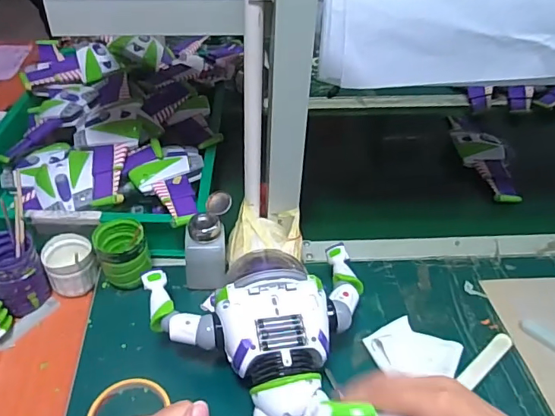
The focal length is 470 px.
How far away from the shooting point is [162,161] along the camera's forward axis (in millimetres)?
686

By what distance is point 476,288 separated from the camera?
666 millimetres

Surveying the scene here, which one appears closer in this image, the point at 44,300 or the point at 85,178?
the point at 44,300

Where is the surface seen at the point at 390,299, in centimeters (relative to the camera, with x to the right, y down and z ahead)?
(14.9, 12.1, 64.2)

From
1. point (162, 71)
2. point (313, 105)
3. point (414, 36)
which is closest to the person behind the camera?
point (414, 36)

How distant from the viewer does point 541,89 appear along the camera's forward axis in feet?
3.496

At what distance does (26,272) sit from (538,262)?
2.299 ft

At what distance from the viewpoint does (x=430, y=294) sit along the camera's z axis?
657mm

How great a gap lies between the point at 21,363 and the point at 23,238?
150mm

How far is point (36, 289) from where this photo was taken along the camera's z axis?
0.576 metres

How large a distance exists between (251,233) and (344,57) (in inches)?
9.08

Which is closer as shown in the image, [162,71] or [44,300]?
[44,300]

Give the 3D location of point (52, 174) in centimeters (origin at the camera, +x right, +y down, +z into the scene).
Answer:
(-32.5, -4.9, 66.1)

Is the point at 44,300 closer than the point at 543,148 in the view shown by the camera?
Yes

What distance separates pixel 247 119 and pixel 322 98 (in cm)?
52.3

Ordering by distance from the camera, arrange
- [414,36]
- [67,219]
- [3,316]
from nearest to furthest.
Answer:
1. [414,36]
2. [3,316]
3. [67,219]

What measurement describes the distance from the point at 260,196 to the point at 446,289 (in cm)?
28.8

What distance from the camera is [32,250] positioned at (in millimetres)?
567

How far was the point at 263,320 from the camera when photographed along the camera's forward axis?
49.7cm

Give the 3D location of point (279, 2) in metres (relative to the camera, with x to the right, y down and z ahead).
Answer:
(0.001, -0.195, 0.452)

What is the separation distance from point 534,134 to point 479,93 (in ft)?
0.488

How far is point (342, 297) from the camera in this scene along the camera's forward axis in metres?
0.550

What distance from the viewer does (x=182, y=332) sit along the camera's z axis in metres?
0.499
